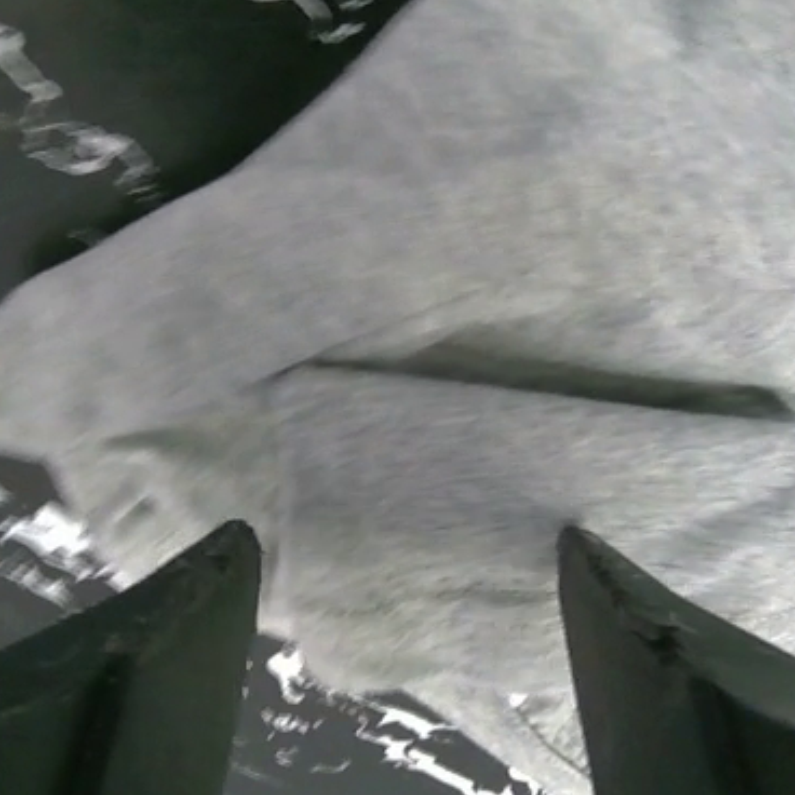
Prompt: How far do the arm's fingertips sit from the grey t-shirt at (x=688, y=238)? A rough figure will do. Tell me briefly.
Response: 7 cm from the fingertips.

